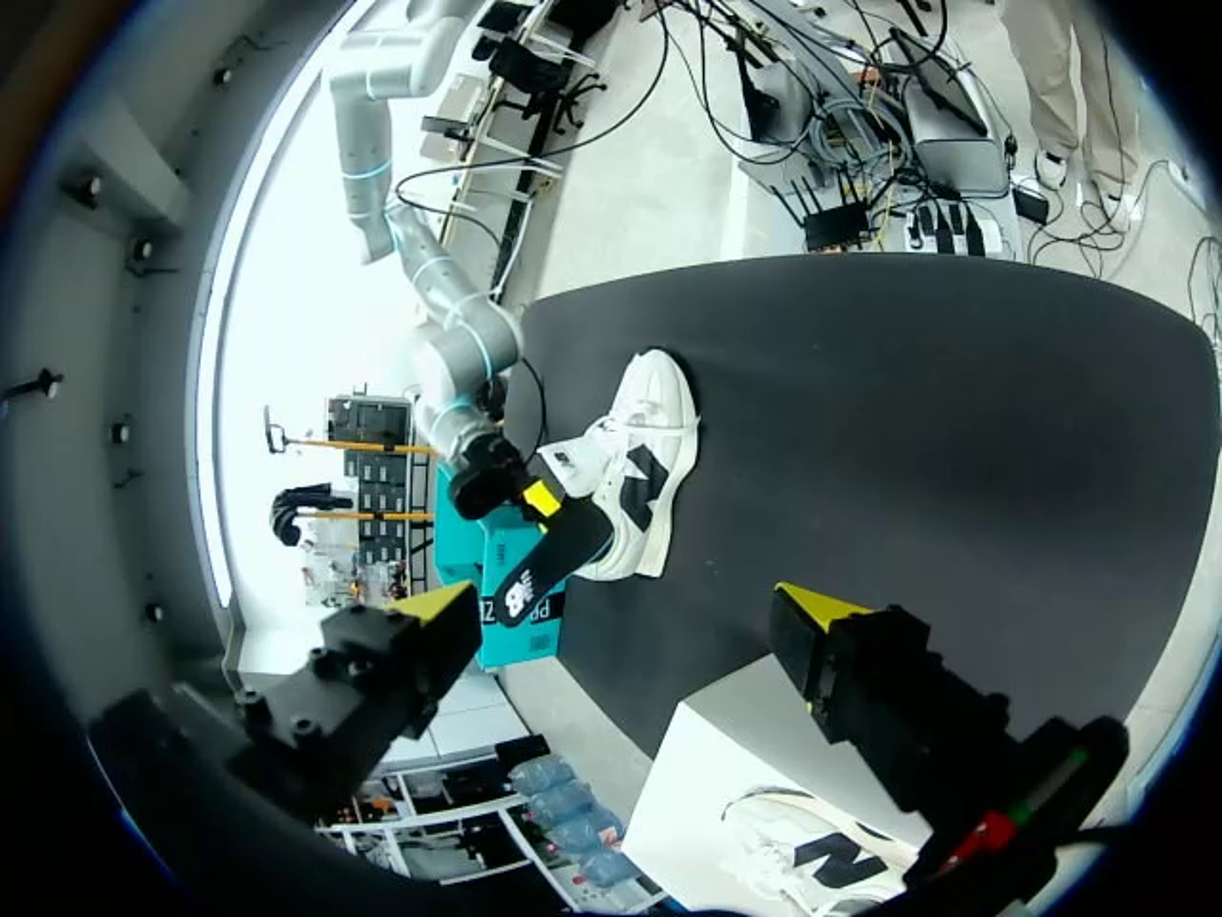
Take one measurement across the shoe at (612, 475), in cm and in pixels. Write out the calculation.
Real size ≈ 15.4 cm
Opposite edges: (566, 490), (696, 450)
Apparent size = √((696 - 566)² + (490 - 450)²) = 136 px
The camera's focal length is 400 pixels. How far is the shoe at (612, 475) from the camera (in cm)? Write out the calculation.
Depth = focal length · real size / apparent size = 400 · 15.4 / 136 = 45.3 cm
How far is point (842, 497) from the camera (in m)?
0.319
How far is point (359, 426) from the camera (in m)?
2.412
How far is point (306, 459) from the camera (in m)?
2.418
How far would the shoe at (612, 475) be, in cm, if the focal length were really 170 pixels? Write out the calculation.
Depth = focal length · real size / apparent size = 170 · 15.4 / 136 = 19.2 cm
